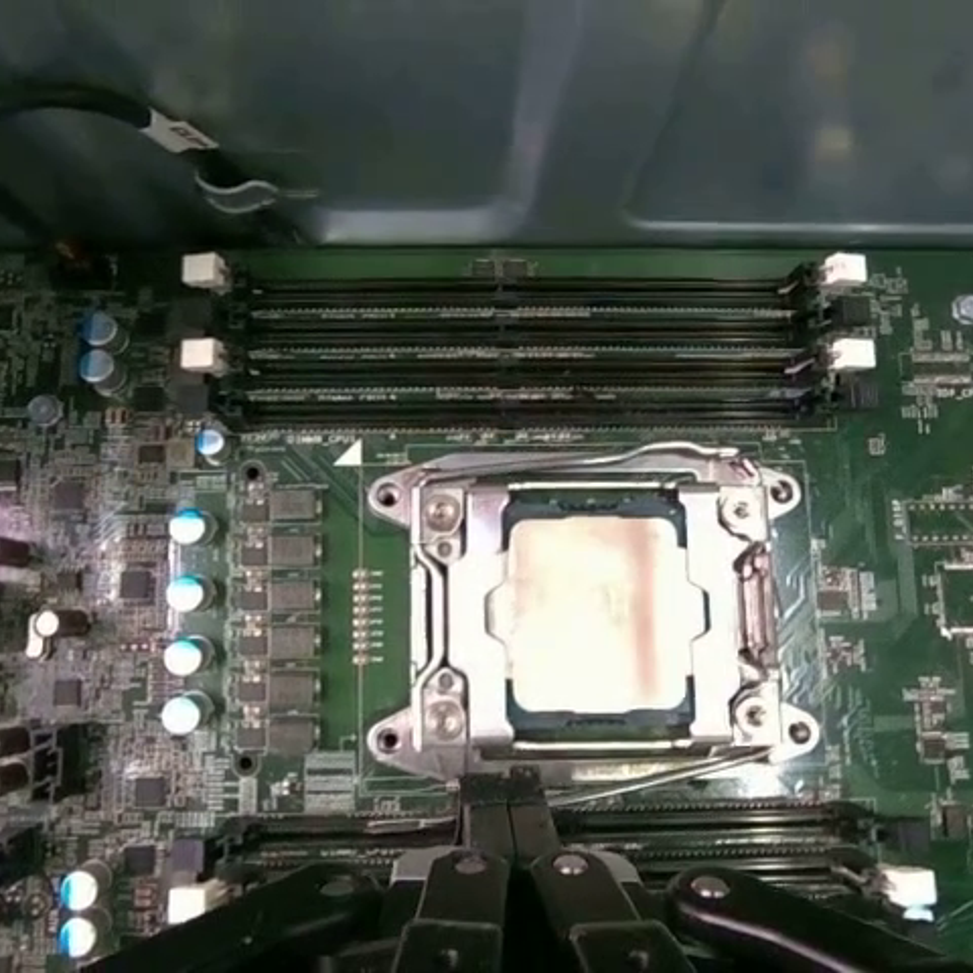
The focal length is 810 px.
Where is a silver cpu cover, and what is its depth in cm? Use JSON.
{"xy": [590, 586], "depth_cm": 18.0}
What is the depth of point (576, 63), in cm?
13.9
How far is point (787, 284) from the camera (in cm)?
19.4
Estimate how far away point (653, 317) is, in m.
0.197
